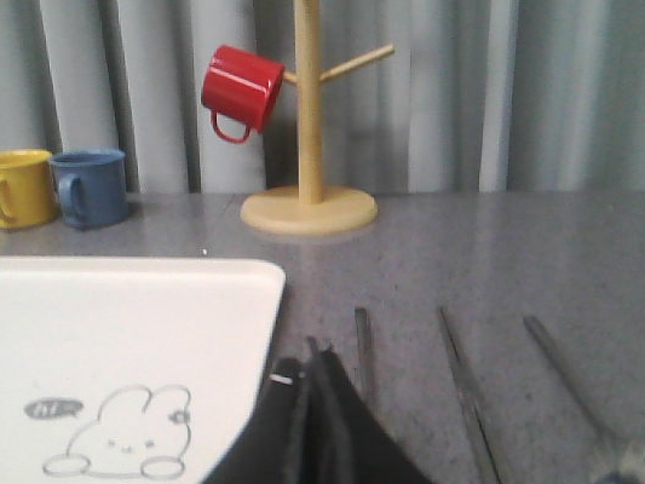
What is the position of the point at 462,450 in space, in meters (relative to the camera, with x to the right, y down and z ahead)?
(0.067, 0.100, 0.292)

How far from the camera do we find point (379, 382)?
13.65 inches

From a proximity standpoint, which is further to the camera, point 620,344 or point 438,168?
point 438,168

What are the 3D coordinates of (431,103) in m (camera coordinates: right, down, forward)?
(0.124, -0.159, 0.688)

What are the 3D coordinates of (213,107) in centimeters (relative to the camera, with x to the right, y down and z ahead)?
(-11.1, -13.7, 60.0)

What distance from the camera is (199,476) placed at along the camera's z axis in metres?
0.274

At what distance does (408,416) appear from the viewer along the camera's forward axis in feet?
1.038

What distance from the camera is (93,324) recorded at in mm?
410

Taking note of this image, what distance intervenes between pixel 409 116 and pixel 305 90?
0.514ft

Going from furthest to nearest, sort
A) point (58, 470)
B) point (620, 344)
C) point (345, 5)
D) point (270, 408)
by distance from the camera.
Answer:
point (345, 5)
point (620, 344)
point (58, 470)
point (270, 408)

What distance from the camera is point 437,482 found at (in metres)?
0.273

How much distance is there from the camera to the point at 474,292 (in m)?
0.461

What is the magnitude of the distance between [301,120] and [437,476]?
41.8 centimetres

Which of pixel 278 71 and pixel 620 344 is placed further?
pixel 278 71

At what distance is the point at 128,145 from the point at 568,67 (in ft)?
1.720

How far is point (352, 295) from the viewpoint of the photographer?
0.456 metres

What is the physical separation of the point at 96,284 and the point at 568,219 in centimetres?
46.2

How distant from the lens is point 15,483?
269 millimetres

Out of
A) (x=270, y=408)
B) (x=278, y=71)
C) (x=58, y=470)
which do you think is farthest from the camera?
(x=278, y=71)

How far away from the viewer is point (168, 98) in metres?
0.707

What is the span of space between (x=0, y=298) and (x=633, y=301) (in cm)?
46.9

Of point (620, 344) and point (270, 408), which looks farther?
point (620, 344)

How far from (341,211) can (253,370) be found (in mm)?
295
